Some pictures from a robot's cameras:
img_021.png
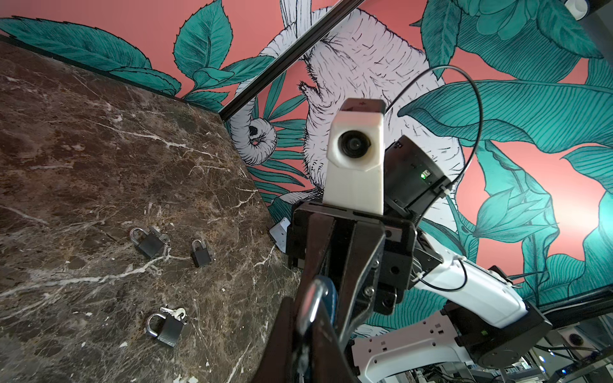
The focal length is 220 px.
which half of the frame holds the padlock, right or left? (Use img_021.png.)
Left.

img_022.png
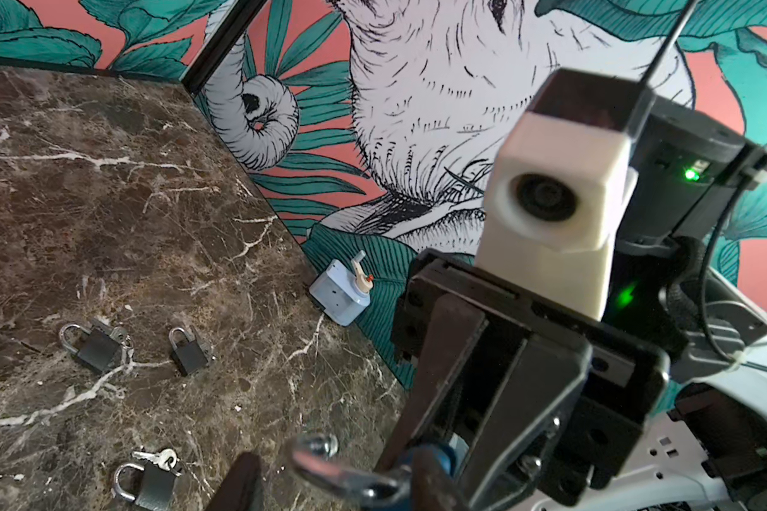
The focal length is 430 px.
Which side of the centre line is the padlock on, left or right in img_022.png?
Left.

